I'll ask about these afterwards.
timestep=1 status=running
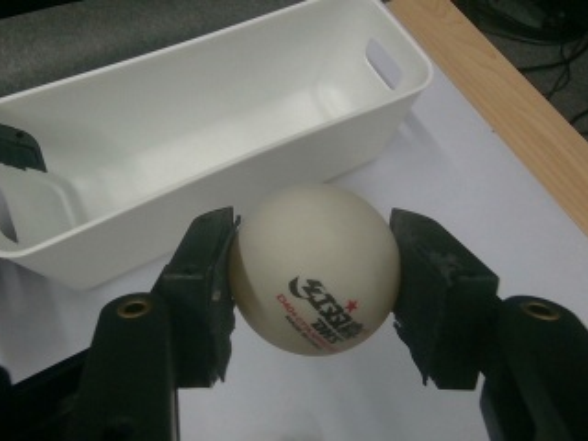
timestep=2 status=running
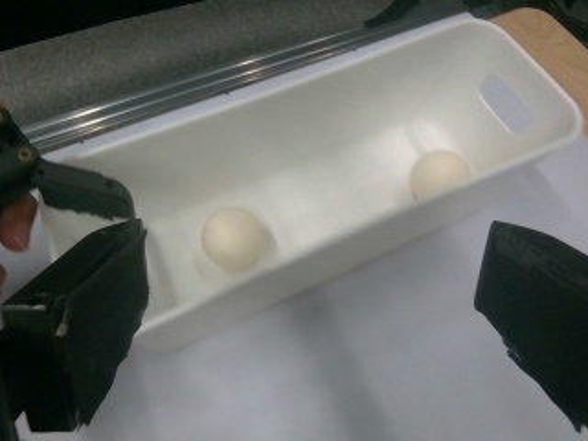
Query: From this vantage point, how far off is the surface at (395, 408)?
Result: 9.6 inches.
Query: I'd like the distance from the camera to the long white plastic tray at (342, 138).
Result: 11.9 inches.
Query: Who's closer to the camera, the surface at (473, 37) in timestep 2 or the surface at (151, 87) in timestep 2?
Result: The surface at (473, 37) in timestep 2.
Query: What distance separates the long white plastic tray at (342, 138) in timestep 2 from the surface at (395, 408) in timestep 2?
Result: 7.3 inches.
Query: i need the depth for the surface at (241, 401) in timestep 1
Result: 10.0 inches.
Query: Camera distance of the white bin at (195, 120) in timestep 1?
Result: 12.3 inches.
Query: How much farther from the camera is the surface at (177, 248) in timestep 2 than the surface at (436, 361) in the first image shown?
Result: 8.0 inches.
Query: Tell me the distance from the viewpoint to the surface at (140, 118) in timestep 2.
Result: 45.3 inches.
